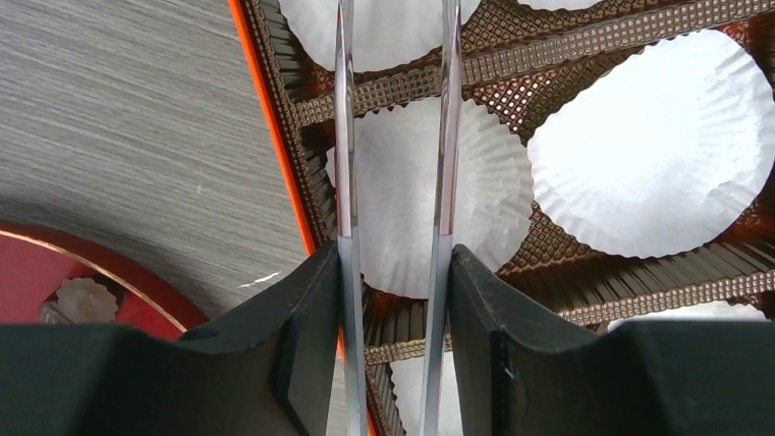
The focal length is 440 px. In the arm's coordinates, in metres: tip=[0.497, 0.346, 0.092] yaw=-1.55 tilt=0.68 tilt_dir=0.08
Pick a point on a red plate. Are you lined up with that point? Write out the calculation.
Red plate: pixel (31, 257)
Going straight down, the gripper lands at: (400, 212)
Offset right in the image ≈ -0.196 m
Offset up in the image ≈ -0.029 m
Image right, in the arm's axes = (cos(yaw), sin(yaw)) = (cos(-1.55), sin(-1.55)) = (0.021, -1.000)
Image up, in the arm's axes = (-sin(yaw), cos(yaw)) = (1.000, 0.021)
Move = offset right * image right + offset up * image up = -0.196 * (0.021, -1.000) + (-0.029) * (1.000, 0.021) = (-0.033, 0.195) m
Target = tip + move = (0.497, 0.346) + (-0.033, 0.195) = (0.464, 0.541) m
Distance to move = sqrt((-0.033)^2 + 0.195^2) = 0.198 m
Lined up (within 0.02 m)? 0.198 >= 0.02, so no
